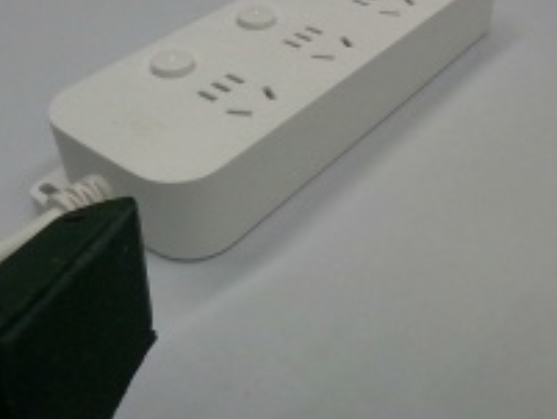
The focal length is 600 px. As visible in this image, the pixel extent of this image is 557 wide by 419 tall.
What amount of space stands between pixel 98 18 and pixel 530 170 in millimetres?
217

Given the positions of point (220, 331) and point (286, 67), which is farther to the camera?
point (286, 67)

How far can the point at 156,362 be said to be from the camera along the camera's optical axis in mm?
160

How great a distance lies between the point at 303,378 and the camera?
152mm

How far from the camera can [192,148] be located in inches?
6.99

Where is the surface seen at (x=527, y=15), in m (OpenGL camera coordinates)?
(0.126, 0.098, -0.299)

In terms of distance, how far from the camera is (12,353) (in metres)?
0.07

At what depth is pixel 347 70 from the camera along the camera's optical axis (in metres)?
0.20

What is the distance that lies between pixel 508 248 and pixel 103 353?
136mm

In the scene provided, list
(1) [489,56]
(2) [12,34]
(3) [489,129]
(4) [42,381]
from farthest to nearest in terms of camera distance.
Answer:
(2) [12,34]
(1) [489,56]
(3) [489,129]
(4) [42,381]

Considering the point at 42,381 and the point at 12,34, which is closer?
the point at 42,381

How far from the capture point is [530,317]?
161 mm

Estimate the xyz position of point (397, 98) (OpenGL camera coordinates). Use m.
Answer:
(0.047, 0.043, -0.237)

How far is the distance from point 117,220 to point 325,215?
0.365ft

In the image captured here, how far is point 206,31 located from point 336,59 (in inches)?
1.98

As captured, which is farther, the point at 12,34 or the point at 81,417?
the point at 12,34

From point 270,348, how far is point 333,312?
0.069 feet

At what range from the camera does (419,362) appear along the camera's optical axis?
153mm

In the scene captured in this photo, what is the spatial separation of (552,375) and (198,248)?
10.6 centimetres

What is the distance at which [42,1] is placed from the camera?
1.060ft

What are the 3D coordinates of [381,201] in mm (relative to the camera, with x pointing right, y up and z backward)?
(35, 3, -202)

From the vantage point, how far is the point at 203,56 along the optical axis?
0.701 feet

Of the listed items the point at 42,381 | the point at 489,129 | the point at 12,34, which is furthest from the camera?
the point at 12,34
